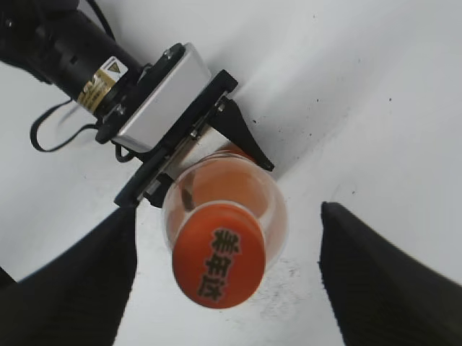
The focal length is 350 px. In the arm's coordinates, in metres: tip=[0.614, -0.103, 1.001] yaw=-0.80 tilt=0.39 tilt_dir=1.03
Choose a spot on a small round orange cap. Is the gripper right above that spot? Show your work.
Small round orange cap: pixel (218, 264)
Spot straight below the gripper: (229, 233)
Gap right in the picture ≈ -0.001 m
Gap up in the picture ≈ -0.006 m
Picture right, in the arm's axes = (cos(yaw), sin(yaw)) = (cos(-0.80), sin(-0.80)) = (0.697, -0.717)
Picture up, in the arm's axes = (-sin(yaw), cos(yaw)) = (0.717, 0.697)
Move = gap right × picture right + gap up × picture up = -0.001 × (0.697, -0.717) + (-0.006) × (0.717, 0.697) = (-0.005, -0.003) m
Goal = tip + move = (0.614, -0.103) + (-0.005, -0.003) = (0.609, -0.106) m
Length of the move = √((-0.005)² + (-0.003)²) = 0.006 m
Lined up (within 0.02 m)? 0.006 < 0.02, so yes
